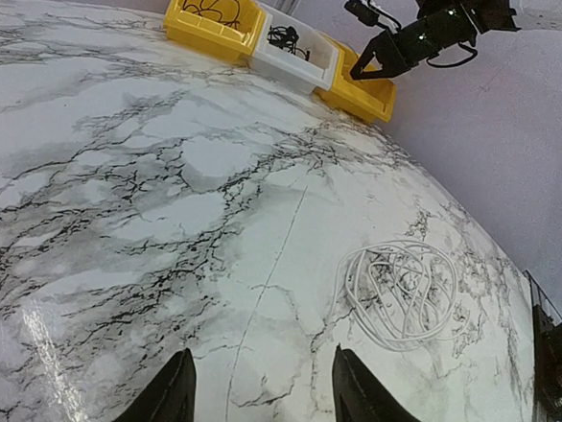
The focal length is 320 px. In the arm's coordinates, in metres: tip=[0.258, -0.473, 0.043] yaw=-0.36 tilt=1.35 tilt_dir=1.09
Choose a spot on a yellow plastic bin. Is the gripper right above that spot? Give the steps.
Yellow plastic bin: at (368, 100)
Spot straight below the gripper: (225, 392)
Offset right in the image: about 0.176 m
Offset up in the image: about 0.409 m
Image right, in the arm's axes = (cos(yaw), sin(yaw)) = (cos(-0.36), sin(-0.36)) = (0.936, -0.352)
Image up, in the arm's axes = (-sin(yaw), cos(yaw)) = (0.352, 0.936)
Move = offset right * image right + offset up * image up = 0.176 * (0.936, -0.352) + 0.409 * (0.352, 0.936) = (0.309, 0.321) m
New position = tip + move = (0.258, -0.473) + (0.309, 0.321) = (0.567, -0.152) m
Length of the move = sqrt(0.309^2 + 0.321^2) = 0.446 m
Lined up (within 0.02 m)? 0.446 >= 0.02, so no
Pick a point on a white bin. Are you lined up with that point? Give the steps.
White bin: at (270, 61)
Spot straight below the gripper: (225, 392)
Offset right in the image: about 0.015 m
Offset up in the image: about 0.378 m
Image right, in the arm's axes = (cos(yaw), sin(yaw)) = (cos(-0.36), sin(-0.36)) = (0.936, -0.352)
Image up, in the arm's axes = (-sin(yaw), cos(yaw)) = (0.352, 0.936)
Move = offset right * image right + offset up * image up = 0.015 * (0.936, -0.352) + 0.378 * (0.352, 0.936) = (0.147, 0.349) m
New position = tip + move = (0.258, -0.473) + (0.147, 0.349) = (0.405, -0.124) m
Length of the move = sqrt(0.147^2 + 0.349^2) = 0.379 m
Lined up (within 0.02 m)? 0.379 >= 0.02, so no
